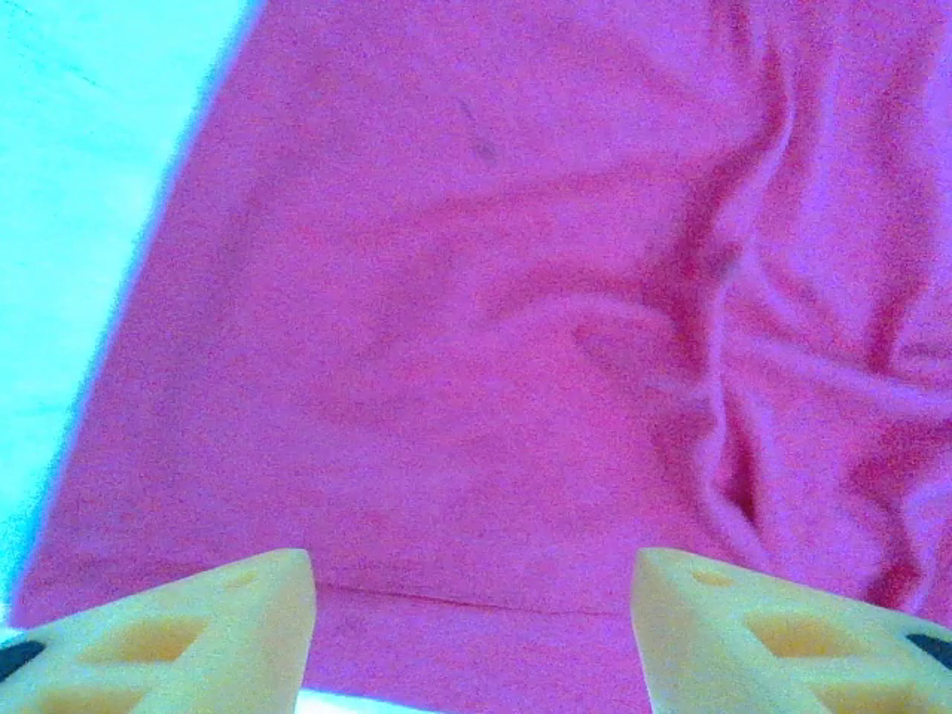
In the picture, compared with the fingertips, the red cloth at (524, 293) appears higher.
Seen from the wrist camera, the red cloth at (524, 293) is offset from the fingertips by 2 centimetres to the right.
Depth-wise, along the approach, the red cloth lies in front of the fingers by 13 centimetres.
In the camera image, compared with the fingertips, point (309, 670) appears lower.
